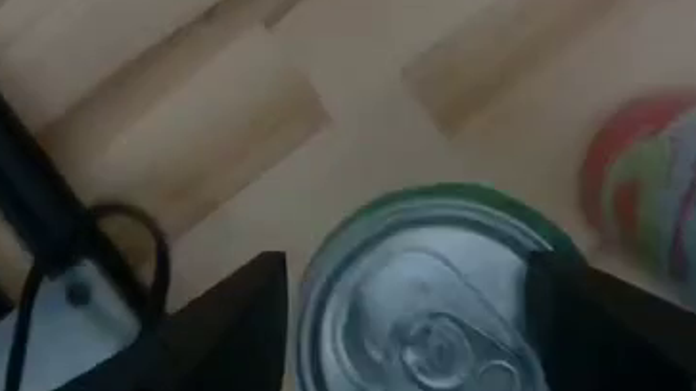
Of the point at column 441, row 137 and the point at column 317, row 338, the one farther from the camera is the point at column 441, row 137.
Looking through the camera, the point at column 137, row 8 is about 23 centimeters away.
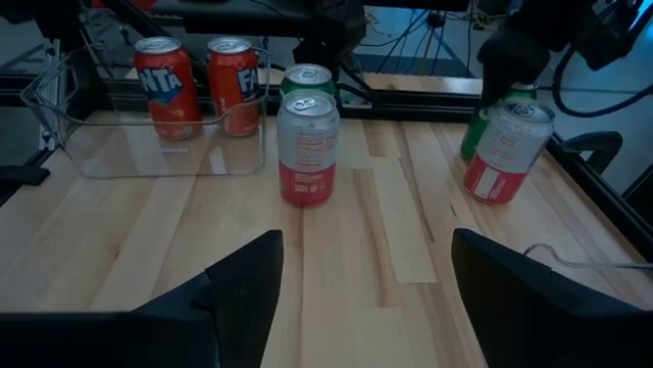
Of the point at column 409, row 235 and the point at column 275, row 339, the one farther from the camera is the point at column 409, row 235.
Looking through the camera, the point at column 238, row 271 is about 7 centimeters away.
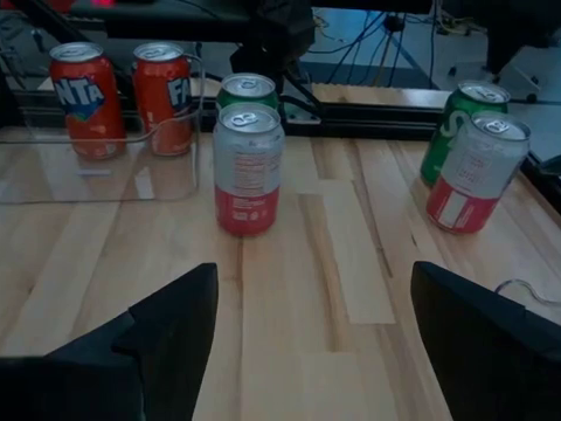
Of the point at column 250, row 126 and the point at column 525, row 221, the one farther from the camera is the point at column 525, row 221.
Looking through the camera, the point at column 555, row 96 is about 304 centimeters away.
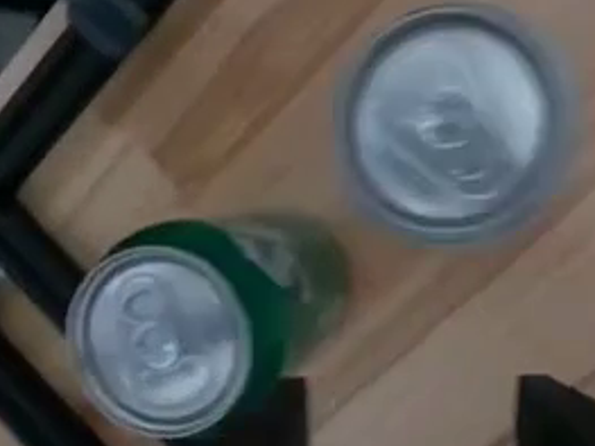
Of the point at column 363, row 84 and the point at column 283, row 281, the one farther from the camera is the point at column 283, row 281.
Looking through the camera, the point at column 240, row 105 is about 32 centimeters away.
